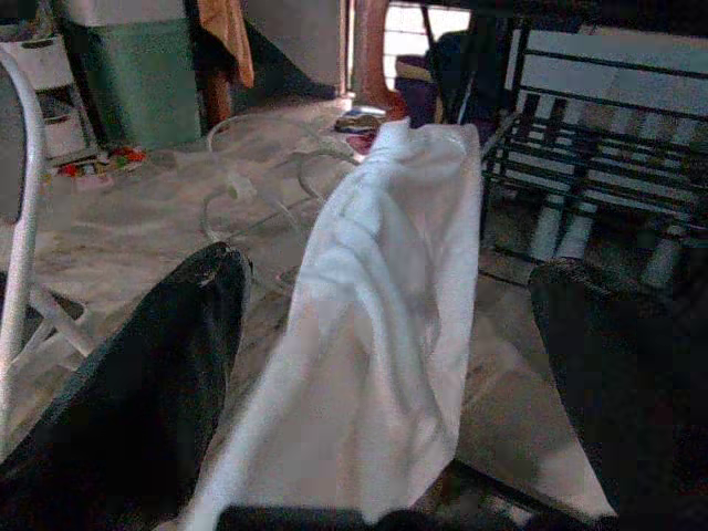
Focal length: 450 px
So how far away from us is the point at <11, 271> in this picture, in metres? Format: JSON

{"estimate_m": 0.489}

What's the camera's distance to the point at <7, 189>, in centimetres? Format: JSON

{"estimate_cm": 46.3}

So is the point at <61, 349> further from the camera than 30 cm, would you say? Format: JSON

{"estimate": true}

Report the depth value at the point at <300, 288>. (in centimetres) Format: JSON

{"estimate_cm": 13.2}

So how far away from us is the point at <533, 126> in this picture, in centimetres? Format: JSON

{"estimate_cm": 128.7}

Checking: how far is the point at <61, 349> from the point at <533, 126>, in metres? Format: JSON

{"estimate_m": 1.251}

